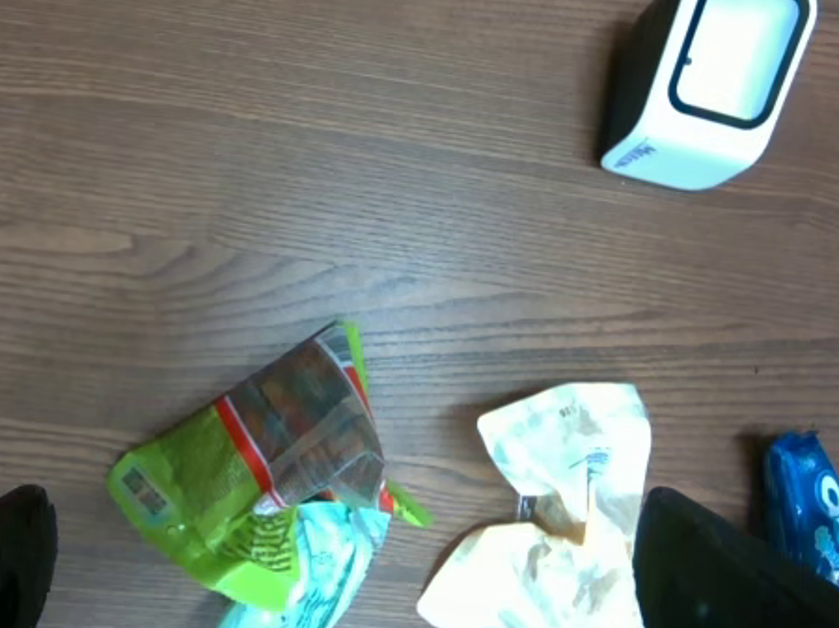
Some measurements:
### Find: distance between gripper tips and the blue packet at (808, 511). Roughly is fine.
roughly 18 inches

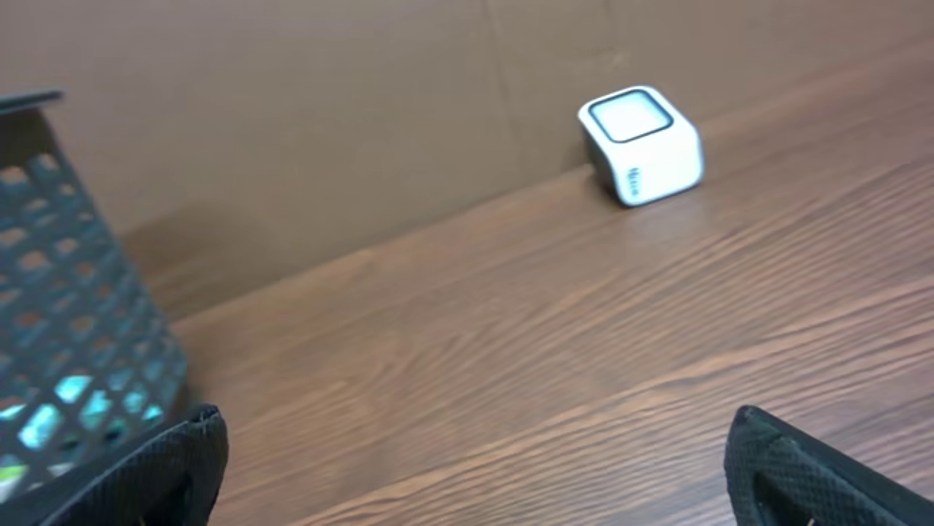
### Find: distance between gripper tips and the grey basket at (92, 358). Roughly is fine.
roughly 13 inches

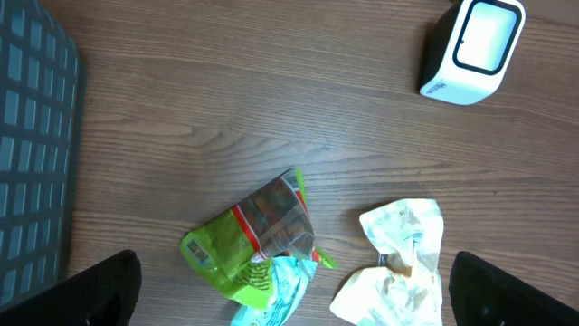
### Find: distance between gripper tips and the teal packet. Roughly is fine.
roughly 10 inches

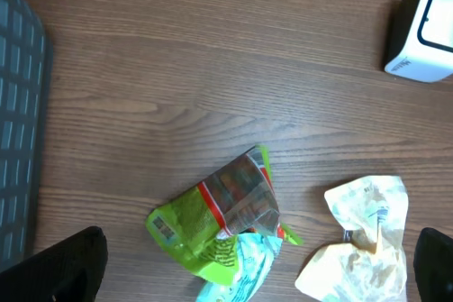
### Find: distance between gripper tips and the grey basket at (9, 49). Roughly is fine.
roughly 12 inches

